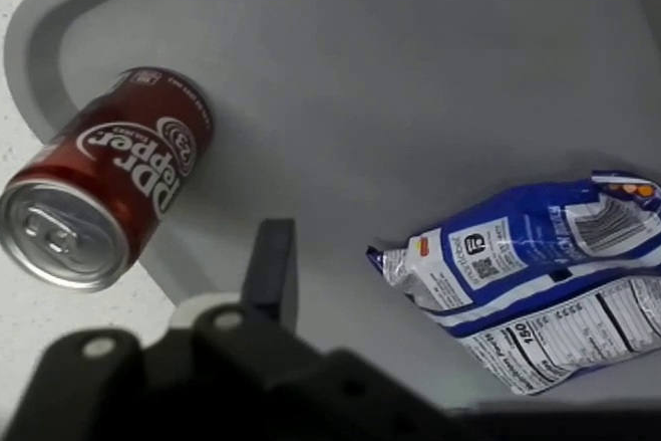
**Question:** Does nudging the red can at (x=88, y=198) toward the right edge of the picture mean closing in on the blue snack packet at (x=547, y=271) sideways?
**Answer:** Yes.

**Question:** Which way should I push the red can at (x=88, y=198) to get it farther from the blue snack packet at (x=547, y=271): right or left, from the camera's view?
**Answer:** Left.

**Question:** If a horizontal line sweeps down the photo from its top edge, which would it touch first, the red can at (x=88, y=198) or the blue snack packet at (x=547, y=271)?
**Answer:** The red can.

**Question:** Suppose the wrist-camera picture is spun 180 degrees. Of the red can at (x=88, y=198) or the blue snack packet at (x=547, y=271), which ends up closer to the image's bottom?
**Answer:** The red can.

